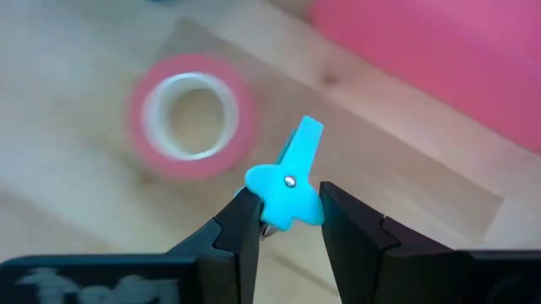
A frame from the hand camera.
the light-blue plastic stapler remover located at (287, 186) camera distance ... 4.0 in
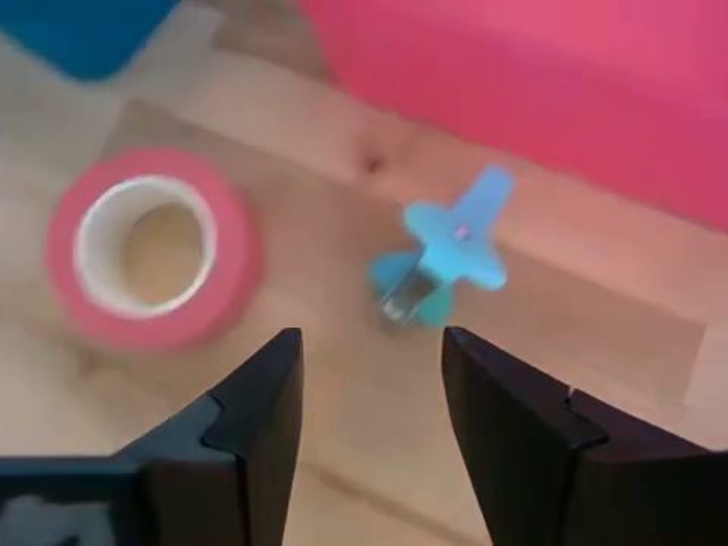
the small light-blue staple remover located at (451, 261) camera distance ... 5.1 in
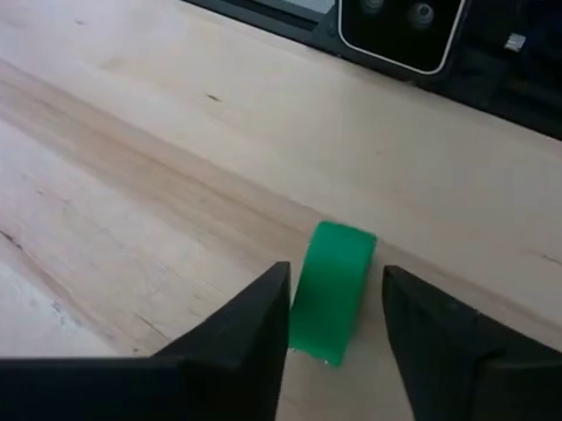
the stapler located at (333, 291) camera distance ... 4.3 in
